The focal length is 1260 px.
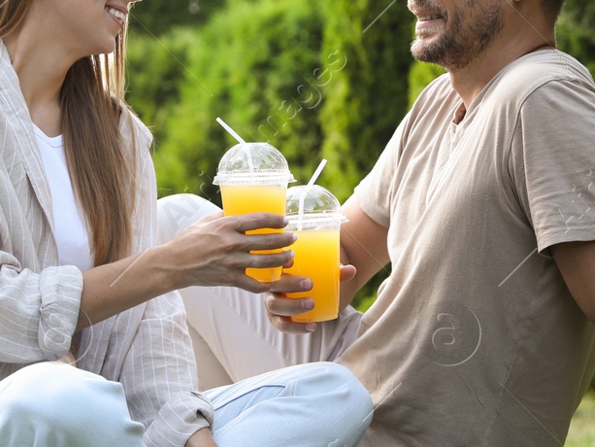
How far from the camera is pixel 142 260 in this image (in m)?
2.48

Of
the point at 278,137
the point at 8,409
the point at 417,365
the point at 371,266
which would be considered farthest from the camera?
the point at 278,137

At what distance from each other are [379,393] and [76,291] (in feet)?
2.31

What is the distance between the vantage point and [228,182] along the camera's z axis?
2.68 metres

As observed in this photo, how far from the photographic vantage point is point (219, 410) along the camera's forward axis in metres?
2.71

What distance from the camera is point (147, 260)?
2478 millimetres

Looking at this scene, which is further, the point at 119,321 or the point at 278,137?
the point at 278,137

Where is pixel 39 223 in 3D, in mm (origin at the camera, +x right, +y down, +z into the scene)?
(-550, 1, 2666)

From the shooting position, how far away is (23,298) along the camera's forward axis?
8.03 ft

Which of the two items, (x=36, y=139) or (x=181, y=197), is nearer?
(x=36, y=139)

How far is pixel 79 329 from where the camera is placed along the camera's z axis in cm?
255

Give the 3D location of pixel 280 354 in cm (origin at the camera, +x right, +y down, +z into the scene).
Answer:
(-4, 33, 321)

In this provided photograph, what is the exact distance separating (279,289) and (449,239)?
1.28ft

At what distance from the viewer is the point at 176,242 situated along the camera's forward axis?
97.2 inches

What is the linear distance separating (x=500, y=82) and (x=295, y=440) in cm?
85

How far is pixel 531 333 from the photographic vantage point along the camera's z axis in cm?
261

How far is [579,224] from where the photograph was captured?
238cm

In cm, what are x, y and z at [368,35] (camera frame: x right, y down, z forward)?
(47, -124, 828)

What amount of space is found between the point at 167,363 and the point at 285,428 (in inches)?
12.6

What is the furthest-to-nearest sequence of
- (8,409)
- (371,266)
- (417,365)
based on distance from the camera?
(371,266)
(417,365)
(8,409)

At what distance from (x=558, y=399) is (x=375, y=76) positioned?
5704 mm

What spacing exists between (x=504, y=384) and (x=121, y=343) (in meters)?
0.83

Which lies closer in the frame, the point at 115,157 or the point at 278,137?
the point at 115,157
